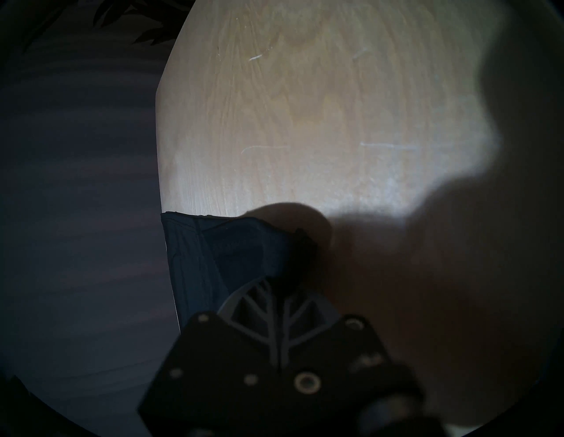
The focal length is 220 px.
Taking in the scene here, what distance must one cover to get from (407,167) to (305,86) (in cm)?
6.0

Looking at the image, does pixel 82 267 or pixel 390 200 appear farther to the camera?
pixel 82 267

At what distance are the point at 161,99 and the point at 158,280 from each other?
89.1 centimetres

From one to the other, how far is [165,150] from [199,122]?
0.22 m

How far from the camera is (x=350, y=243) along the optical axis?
8.5cm

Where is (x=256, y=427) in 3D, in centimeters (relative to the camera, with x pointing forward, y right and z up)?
(3.8, -0.5, -4.4)

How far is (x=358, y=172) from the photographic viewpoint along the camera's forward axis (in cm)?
7.8

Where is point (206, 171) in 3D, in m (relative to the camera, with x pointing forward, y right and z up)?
(0.208, -0.071, 0.044)

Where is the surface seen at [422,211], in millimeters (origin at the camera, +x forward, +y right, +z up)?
(62, 44, 2)

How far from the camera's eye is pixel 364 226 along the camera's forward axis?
79mm

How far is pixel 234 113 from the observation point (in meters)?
0.15

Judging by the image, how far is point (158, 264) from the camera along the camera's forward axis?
0.99 metres

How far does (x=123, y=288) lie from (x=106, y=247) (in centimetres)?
21.1

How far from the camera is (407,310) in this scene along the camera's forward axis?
69mm

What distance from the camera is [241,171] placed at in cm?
14.9

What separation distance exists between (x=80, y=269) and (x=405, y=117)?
117.6 cm

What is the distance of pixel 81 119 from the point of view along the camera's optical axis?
27.80 inches

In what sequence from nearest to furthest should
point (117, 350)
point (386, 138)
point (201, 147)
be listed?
point (386, 138)
point (201, 147)
point (117, 350)

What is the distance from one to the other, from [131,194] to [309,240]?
1.02 m

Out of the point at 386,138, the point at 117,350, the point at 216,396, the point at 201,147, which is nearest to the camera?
the point at 216,396

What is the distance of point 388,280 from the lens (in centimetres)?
7.3

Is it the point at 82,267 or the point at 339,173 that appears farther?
the point at 82,267

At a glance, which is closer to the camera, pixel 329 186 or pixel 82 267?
pixel 329 186
